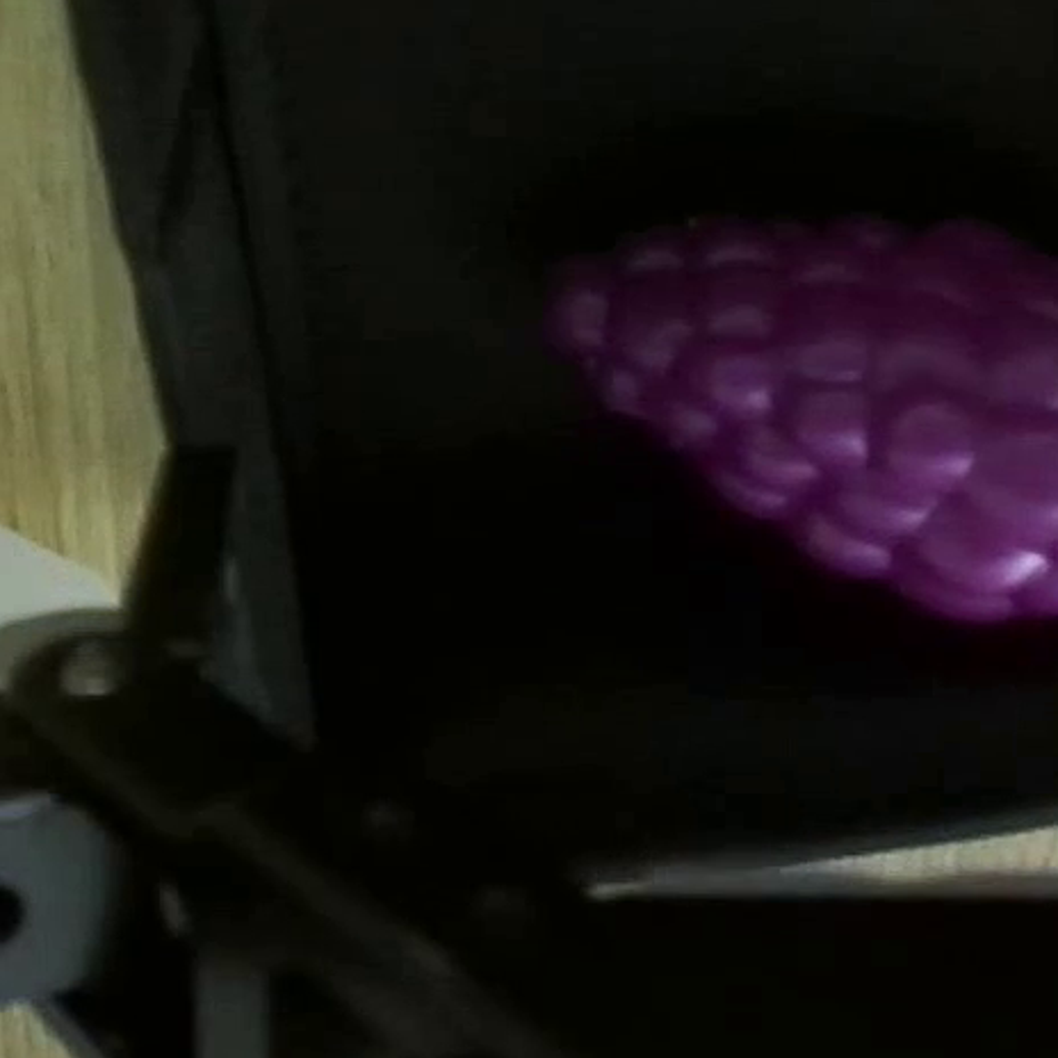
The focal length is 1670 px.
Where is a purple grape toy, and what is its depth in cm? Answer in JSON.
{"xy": [917, 388], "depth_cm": 18.7}
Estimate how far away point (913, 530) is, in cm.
19.0
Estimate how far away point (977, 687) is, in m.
0.20
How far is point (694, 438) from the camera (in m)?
0.20
